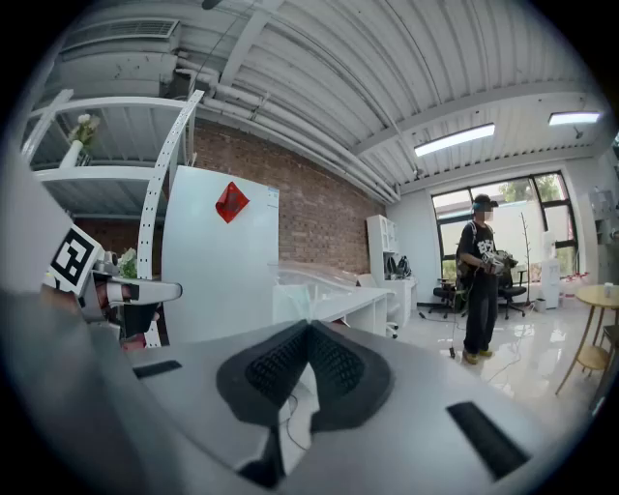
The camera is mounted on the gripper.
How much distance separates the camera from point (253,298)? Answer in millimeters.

About 634 millimeters.

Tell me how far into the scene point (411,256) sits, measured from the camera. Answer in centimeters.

Roughly 298.6 centimeters from the viewpoint.

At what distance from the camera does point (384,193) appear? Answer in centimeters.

Depth: 283.2 centimeters.

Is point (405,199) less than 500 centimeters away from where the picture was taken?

yes

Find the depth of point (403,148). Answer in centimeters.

Point (403,148) sits about 192.7 centimeters away.

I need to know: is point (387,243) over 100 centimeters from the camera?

yes

